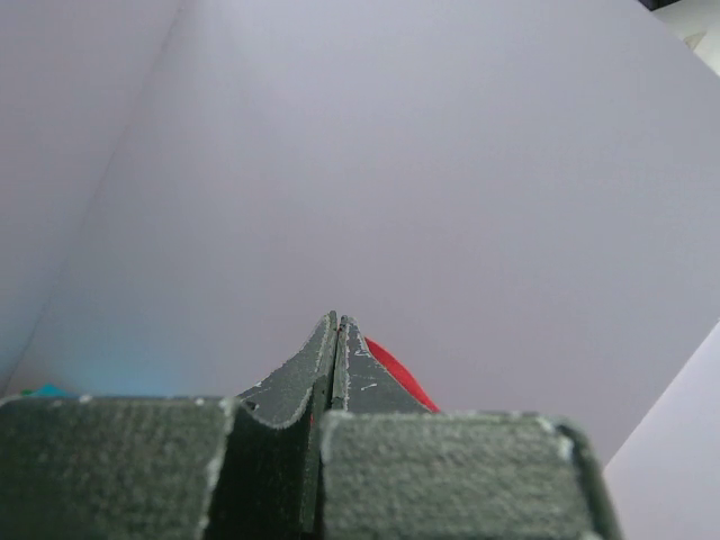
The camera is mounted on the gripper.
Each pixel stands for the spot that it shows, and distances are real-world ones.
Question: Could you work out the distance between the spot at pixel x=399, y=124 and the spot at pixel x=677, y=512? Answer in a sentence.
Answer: The spot at pixel x=399, y=124 and the spot at pixel x=677, y=512 sit about 907 millimeters from each other.

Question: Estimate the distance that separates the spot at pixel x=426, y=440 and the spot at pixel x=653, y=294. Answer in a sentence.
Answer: The Euclidean distance from the spot at pixel x=426, y=440 to the spot at pixel x=653, y=294 measures 1021 millimeters.

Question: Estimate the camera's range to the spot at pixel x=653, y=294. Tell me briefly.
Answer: The spot at pixel x=653, y=294 sits 869 millimeters from the camera.

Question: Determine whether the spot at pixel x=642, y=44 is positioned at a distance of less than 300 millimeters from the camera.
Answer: Nope

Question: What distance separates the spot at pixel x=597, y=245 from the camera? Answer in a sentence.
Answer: The scene depth at the spot at pixel x=597, y=245 is 824 millimeters.

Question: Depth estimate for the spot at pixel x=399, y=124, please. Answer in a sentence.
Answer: From the lens, the spot at pixel x=399, y=124 is about 734 millimeters away.

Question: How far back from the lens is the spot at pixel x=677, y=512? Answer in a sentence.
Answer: From where the picture was taken, the spot at pixel x=677, y=512 is about 845 millimeters away.

